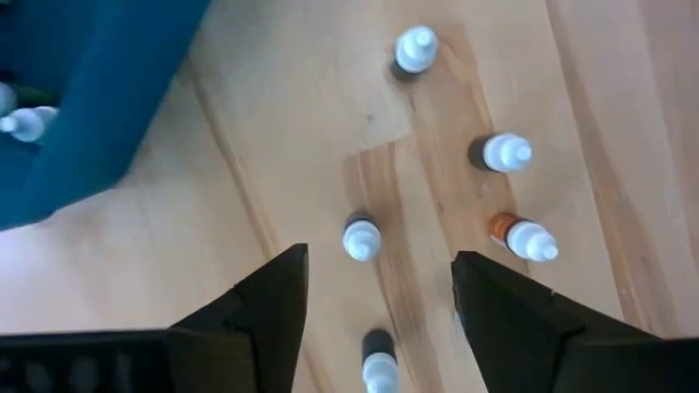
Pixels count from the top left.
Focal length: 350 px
[request] pointing line of jaws within 1.1 inches of the small white-capped bottle at column 500, row 153
a) No b) Yes
[reply] a
[request] How far forward of the tool tip is the small white-capped bottle at column 500, row 153, along the tool axis?
a) 1.5 inches b) 2.3 inches
[reply] b
